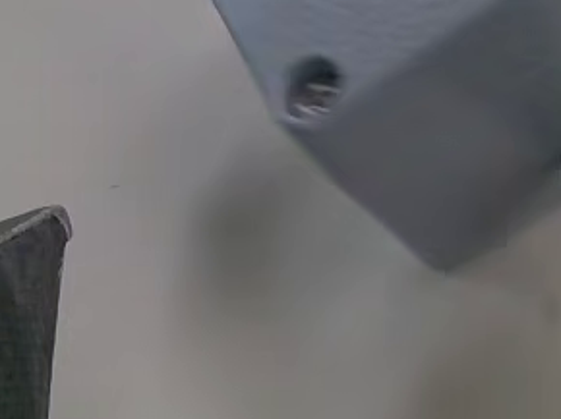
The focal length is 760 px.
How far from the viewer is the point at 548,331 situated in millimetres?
118

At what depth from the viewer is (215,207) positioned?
0.15 metres

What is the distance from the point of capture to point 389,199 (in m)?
0.10

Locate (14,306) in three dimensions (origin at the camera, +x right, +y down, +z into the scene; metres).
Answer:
(-0.030, 0.011, 0.086)

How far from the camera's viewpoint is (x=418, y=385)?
125mm

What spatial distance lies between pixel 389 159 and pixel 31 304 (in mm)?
46

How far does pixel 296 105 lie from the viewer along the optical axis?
7.9cm

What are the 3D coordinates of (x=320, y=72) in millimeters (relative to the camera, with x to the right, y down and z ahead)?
(4, -14, 79)

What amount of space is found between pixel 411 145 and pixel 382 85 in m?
0.01

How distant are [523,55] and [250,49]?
1.17 inches

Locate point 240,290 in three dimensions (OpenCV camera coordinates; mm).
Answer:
(-7, 15, 143)

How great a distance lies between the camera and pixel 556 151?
10.7cm

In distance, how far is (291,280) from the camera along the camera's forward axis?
0.460ft

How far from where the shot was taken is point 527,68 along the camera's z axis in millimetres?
85

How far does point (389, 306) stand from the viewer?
0.13m

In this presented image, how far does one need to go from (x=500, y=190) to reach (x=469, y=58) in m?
0.04
